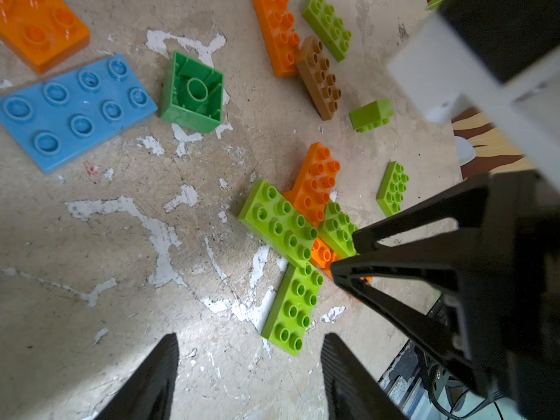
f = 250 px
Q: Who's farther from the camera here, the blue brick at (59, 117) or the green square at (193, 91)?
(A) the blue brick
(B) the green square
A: (B) the green square
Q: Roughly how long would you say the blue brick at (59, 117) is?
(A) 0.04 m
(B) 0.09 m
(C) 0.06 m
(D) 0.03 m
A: (C) 0.06 m
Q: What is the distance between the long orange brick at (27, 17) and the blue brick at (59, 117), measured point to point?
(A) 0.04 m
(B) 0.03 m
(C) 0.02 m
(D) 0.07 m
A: (A) 0.04 m
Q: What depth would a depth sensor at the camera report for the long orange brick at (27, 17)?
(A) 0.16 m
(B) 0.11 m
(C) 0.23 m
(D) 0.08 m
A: (B) 0.11 m
